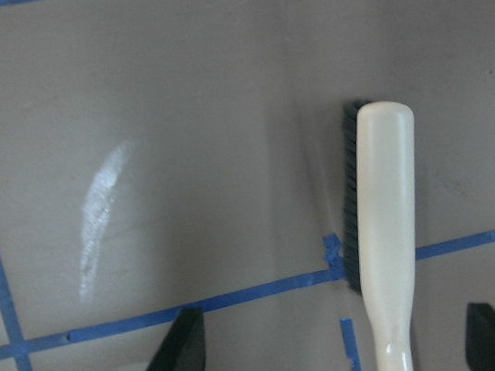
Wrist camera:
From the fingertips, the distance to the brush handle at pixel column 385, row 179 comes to 0.139 metres.
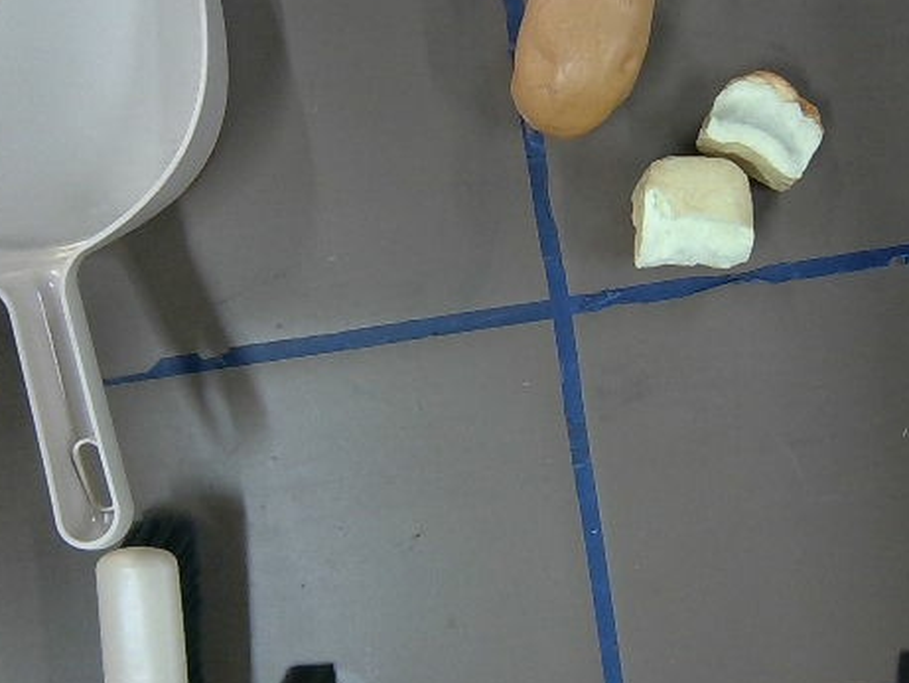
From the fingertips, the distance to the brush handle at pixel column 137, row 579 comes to 0.342 metres.
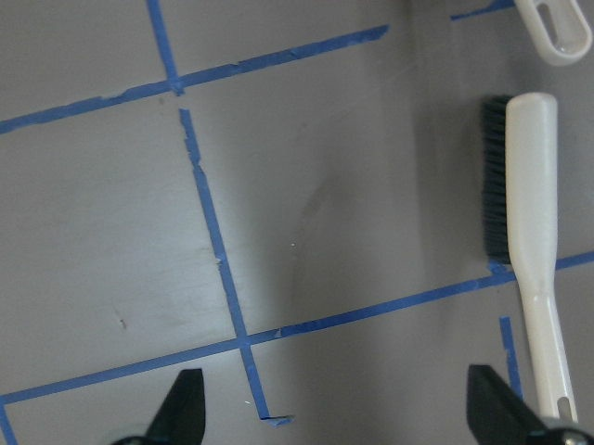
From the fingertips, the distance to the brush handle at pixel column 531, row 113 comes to 0.263 metres.
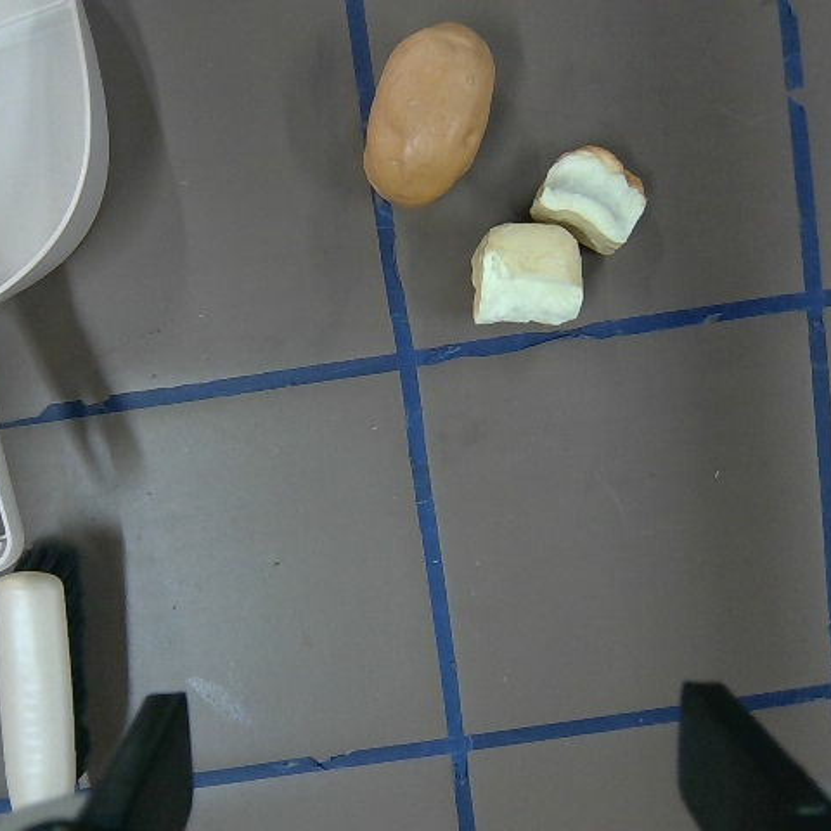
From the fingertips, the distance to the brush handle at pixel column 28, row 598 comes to 0.328 metres.
